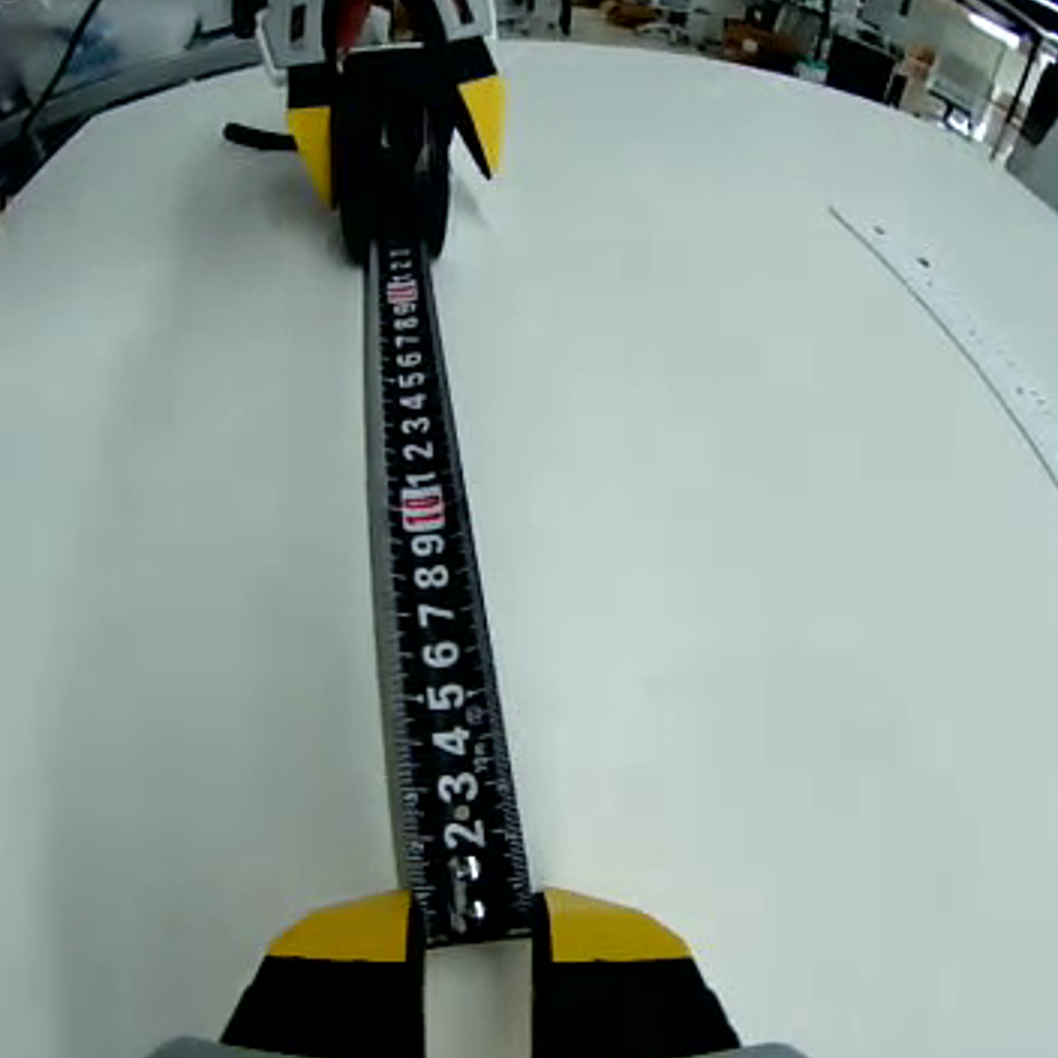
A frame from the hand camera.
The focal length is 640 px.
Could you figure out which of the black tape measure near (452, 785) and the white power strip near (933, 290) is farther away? The white power strip
